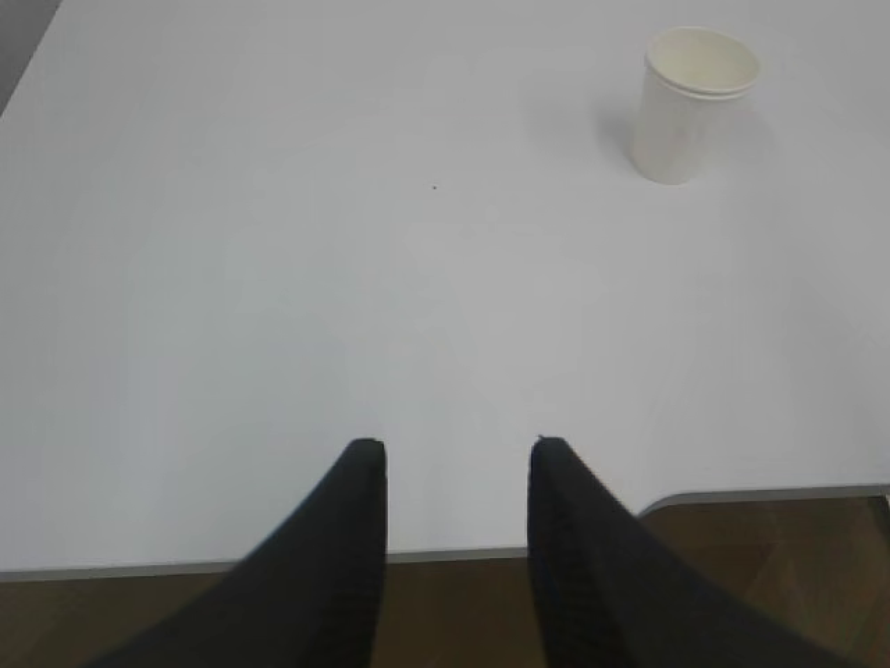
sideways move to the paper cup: right 171 mm
